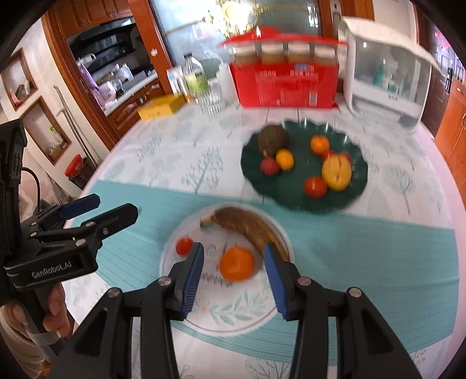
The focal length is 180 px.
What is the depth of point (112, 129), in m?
1.067
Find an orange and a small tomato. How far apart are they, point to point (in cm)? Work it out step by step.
Orange: at (236, 263), depth ≈ 20.6 cm
Small tomato: at (184, 246), depth ≈ 24.7 cm
Difference in the image plane ≈ 7.7 cm
Depth difference = 24.7 - 20.6 = 4.1 cm
Distance = √(difference in the image plane² + depth difference²) = √(7.7² + 4.1²) = 8.7 cm
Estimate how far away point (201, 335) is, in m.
0.187
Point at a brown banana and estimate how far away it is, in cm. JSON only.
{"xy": [247, 226], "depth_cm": 23.5}
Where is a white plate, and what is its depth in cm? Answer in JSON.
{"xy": [233, 320], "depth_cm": 19.5}
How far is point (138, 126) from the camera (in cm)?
60.0
